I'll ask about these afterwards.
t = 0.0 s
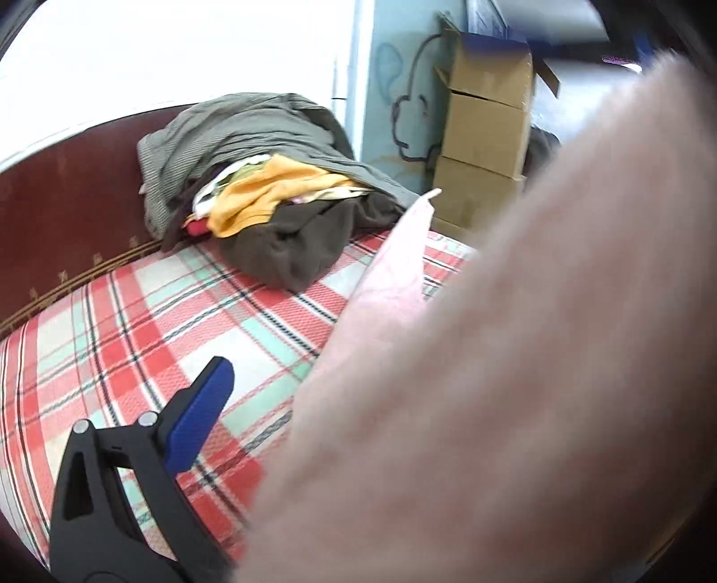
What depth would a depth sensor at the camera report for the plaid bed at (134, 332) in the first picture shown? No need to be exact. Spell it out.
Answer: twenty-four centimetres
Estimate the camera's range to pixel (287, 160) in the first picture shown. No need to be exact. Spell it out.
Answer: thirty-three centimetres
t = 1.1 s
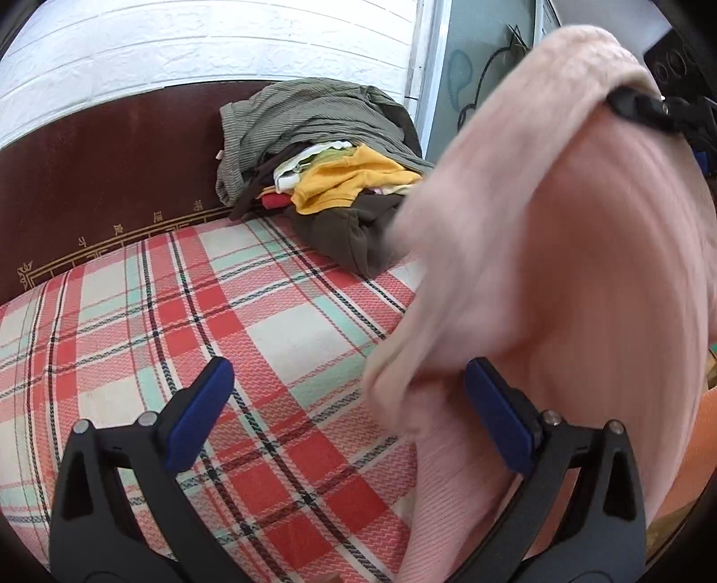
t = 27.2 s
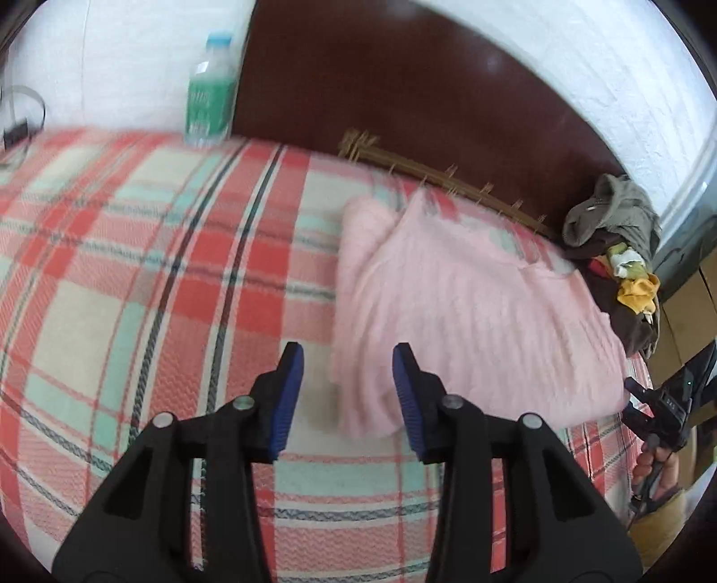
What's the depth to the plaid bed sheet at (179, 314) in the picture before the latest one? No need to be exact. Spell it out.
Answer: twenty-six centimetres
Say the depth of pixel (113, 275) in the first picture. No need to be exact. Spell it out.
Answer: thirty-one centimetres
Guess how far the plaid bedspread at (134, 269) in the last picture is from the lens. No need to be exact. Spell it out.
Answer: seventeen centimetres
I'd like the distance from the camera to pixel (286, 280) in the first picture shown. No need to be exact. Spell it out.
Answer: thirty-one centimetres
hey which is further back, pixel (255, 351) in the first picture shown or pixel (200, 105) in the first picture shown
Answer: pixel (200, 105) in the first picture shown
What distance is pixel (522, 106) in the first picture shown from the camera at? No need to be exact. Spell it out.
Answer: seventy-four centimetres
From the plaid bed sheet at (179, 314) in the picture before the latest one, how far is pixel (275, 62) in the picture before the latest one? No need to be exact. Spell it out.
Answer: forty-five centimetres
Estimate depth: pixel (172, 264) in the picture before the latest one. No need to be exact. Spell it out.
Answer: thirty-one centimetres
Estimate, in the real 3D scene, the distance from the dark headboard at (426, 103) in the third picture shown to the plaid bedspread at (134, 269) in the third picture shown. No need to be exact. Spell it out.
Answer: thirty-seven centimetres
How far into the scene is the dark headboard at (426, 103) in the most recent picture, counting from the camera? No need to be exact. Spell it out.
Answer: thirty centimetres
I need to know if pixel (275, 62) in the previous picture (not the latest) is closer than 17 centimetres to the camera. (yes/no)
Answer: no
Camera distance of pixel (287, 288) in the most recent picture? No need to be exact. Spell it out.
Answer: twenty-one centimetres
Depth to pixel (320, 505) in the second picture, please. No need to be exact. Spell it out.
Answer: fourteen centimetres
